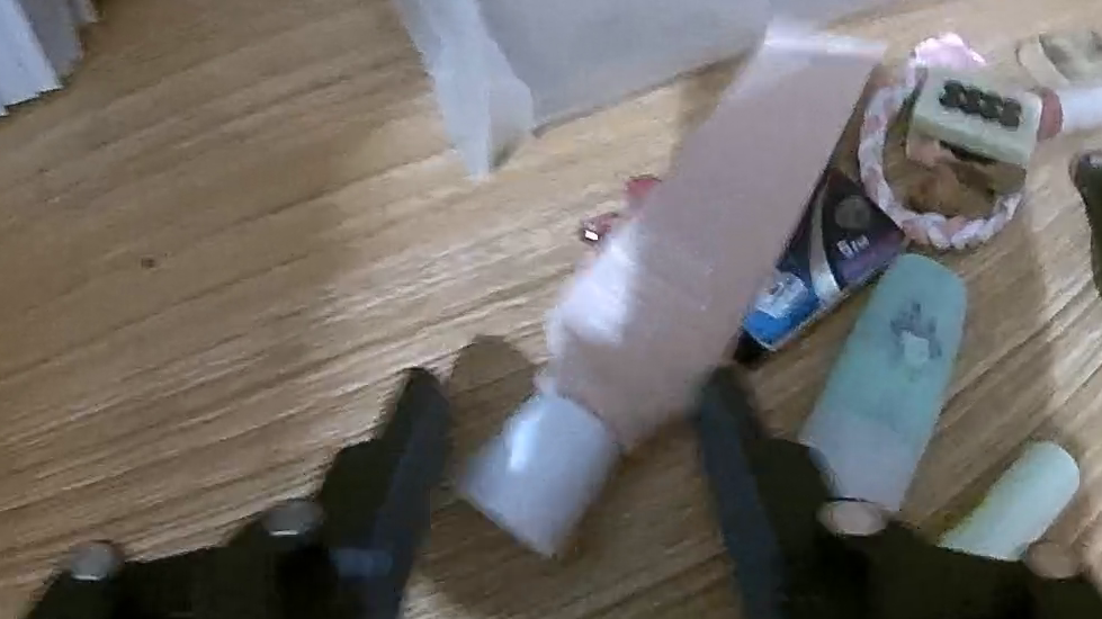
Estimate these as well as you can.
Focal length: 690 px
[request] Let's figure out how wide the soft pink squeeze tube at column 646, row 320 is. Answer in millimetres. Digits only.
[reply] 31
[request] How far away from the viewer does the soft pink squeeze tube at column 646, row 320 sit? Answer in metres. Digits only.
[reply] 0.127
